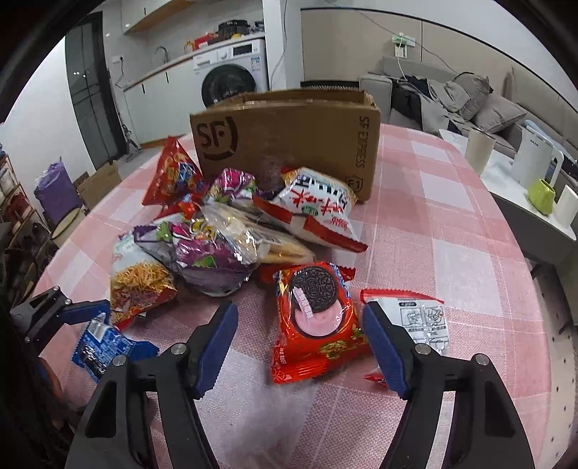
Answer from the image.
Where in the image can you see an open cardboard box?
(289, 143)
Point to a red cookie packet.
(318, 321)
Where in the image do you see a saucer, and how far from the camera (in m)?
No saucer in this image.
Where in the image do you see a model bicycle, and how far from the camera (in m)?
Can't see any model bicycle.
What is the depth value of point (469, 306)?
0.133 m.
